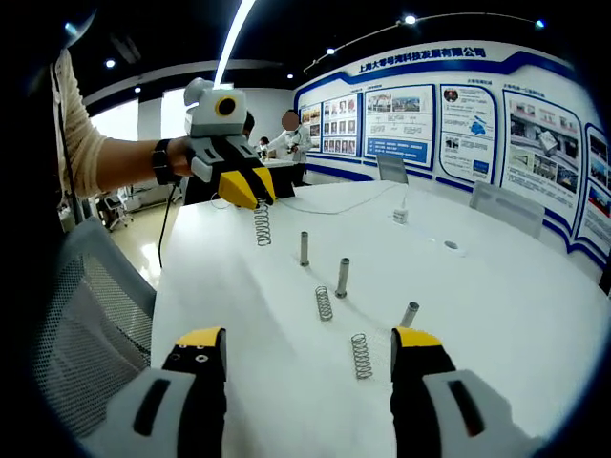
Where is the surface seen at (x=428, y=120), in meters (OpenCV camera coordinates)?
(1.334, -1.301, 1.696)

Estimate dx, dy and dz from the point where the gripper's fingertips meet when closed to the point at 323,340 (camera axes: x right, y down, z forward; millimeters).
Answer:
(11, 53, 76)

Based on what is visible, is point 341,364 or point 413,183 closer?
point 341,364

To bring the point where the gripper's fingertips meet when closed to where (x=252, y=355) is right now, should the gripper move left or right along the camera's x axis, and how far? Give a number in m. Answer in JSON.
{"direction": "left", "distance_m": 0.064}

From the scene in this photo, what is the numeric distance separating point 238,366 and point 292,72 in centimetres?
490.3

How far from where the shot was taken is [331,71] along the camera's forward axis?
8.998 ft

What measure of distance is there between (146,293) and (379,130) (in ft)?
9.52

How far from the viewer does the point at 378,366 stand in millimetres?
165

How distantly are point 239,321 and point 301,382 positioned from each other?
10.9 centimetres

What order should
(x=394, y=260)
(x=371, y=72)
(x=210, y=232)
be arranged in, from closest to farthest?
(x=394, y=260)
(x=210, y=232)
(x=371, y=72)

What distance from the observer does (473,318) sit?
20.0 cm

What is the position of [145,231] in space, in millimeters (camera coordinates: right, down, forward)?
(-2472, -75, 2299)

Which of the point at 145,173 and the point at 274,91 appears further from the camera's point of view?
the point at 274,91

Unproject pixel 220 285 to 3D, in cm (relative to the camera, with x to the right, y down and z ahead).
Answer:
(-13.7, 7.6, 28.1)

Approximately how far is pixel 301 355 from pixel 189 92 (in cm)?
32.8

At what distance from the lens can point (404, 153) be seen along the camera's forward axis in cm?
214.9

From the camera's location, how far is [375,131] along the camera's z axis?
7.961 ft

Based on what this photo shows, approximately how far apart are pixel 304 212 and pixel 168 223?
285.1 centimetres

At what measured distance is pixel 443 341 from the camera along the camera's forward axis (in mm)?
179

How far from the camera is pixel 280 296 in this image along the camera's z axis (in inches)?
10.55

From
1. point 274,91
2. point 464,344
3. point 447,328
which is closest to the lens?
point 464,344

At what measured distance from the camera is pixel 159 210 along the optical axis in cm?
319.5

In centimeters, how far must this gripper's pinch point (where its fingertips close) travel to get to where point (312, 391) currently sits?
8.2

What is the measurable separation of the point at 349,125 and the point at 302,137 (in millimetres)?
999

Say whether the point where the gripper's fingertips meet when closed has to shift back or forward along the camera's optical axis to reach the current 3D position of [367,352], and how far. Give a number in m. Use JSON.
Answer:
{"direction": "forward", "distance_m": 0.055}

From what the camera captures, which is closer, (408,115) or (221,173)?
(221,173)

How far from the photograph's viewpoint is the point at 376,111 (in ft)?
7.50
